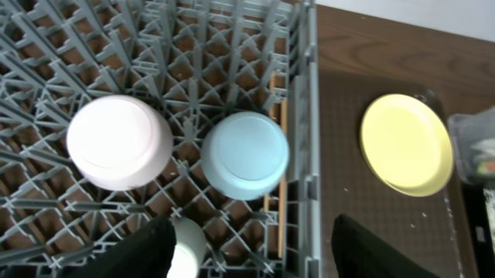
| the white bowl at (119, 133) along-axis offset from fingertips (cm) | 18 |
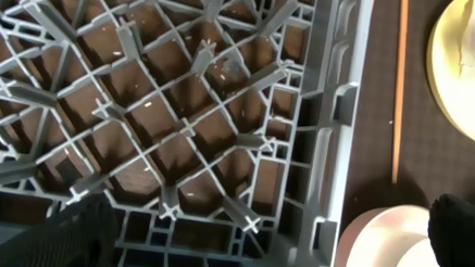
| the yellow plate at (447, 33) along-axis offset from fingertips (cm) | 31 |
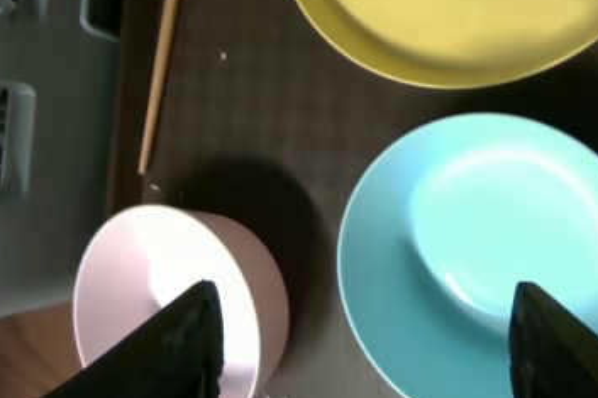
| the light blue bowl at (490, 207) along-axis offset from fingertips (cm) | 14 |
